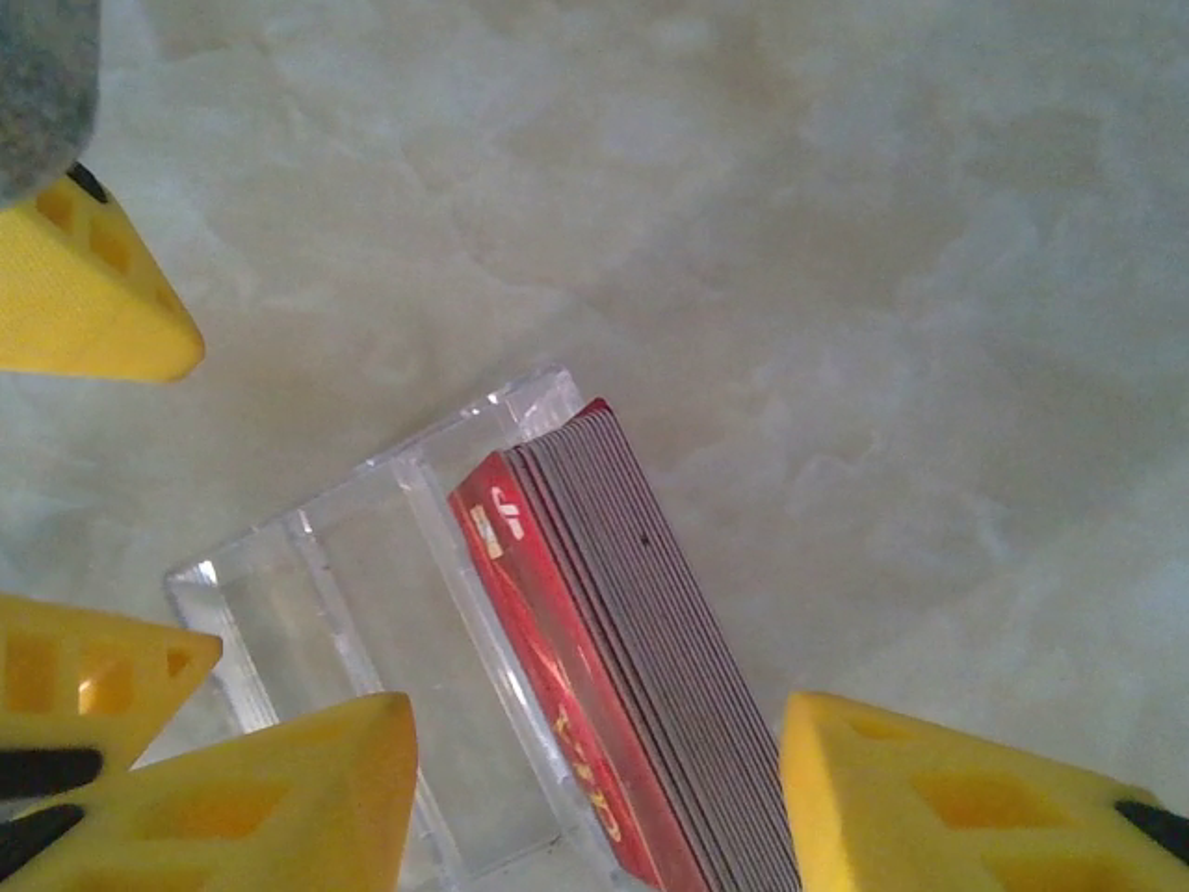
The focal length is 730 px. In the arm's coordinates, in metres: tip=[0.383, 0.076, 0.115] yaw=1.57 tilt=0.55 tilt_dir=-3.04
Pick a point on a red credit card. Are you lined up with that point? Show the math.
Red credit card: at (513, 558)
Spot straight below the gripper: (607, 688)
Offset right in the picture ≈ -0.018 m
Offset up in the picture ≈ 0.020 m
Picture right, in the arm's axes = (cos(yaw), sin(yaw)) = (cos(1.57), sin(1.57)) = (0.001, 1.000)
Picture up, in the arm's axes = (-sin(yaw), cos(yaw)) = (-1.000, 0.001)
Move = offset right × picture right + offset up × picture up = -0.018 × (0.001, 1.000) + 0.020 × (-1.000, 0.001) = (-0.020, -0.018) m
Goal = tip + move = (0.383, 0.076) + (-0.020, -0.018) = (0.363, 0.058) m
Distance to move = √((-0.020)² + (-0.018)²) = 0.027 m
Lined up (within 0.02 m)? 0.027 ≥ 0.02, so no
